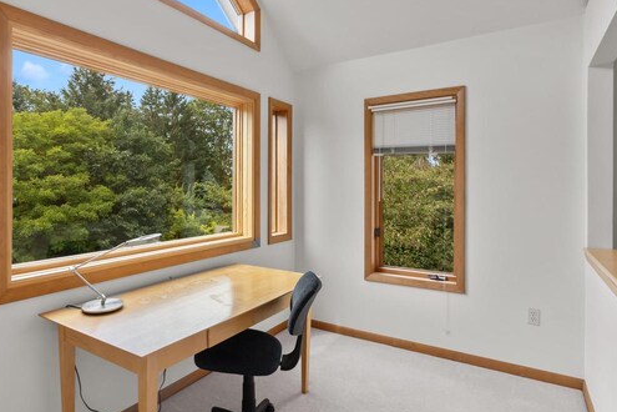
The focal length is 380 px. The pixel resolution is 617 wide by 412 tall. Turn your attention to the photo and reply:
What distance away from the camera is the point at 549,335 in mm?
2725

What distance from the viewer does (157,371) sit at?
142cm

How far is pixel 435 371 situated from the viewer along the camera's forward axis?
9.28 ft

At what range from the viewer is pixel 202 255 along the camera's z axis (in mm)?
2621

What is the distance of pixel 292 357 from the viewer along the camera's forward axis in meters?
1.90

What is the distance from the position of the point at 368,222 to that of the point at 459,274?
0.81 m

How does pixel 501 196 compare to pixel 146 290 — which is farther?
pixel 501 196

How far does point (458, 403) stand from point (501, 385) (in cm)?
45

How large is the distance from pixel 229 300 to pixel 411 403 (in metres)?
1.31

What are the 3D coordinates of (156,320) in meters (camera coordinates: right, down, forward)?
(-0.69, 0.52, 1.69)

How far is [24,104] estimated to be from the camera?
1764 millimetres

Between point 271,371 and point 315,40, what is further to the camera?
point 315,40

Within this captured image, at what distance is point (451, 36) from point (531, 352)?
2.32 metres

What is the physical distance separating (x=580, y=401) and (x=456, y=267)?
1044mm

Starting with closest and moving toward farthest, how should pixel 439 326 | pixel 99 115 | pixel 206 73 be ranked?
pixel 99 115, pixel 206 73, pixel 439 326

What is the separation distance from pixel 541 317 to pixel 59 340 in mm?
2920

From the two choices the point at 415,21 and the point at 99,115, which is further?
the point at 415,21

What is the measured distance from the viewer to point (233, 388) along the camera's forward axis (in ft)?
8.19

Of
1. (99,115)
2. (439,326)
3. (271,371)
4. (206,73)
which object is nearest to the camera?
(271,371)

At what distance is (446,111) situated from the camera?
3.04 meters

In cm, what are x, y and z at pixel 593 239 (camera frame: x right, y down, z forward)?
(173, 20, 249)

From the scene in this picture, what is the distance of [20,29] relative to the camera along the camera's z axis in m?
1.62

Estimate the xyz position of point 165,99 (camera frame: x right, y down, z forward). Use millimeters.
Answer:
(-971, -719, 2526)
